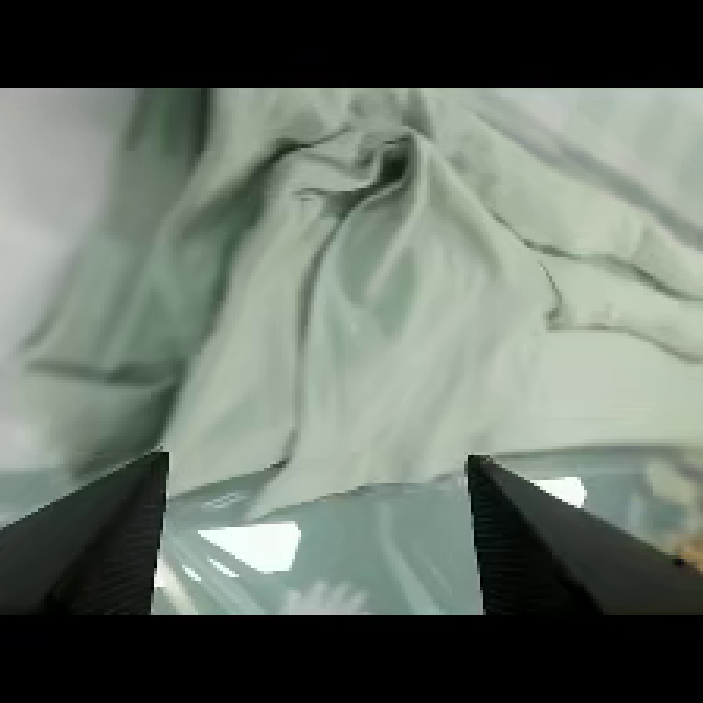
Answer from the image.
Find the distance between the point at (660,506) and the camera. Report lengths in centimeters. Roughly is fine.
69 cm, roughly.
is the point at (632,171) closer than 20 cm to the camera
No
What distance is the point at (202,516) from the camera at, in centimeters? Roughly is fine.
Depth: 32 cm.
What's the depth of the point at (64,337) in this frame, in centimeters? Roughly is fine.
About 24 cm.
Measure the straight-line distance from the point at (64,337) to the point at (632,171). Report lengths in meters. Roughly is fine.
~0.34 m
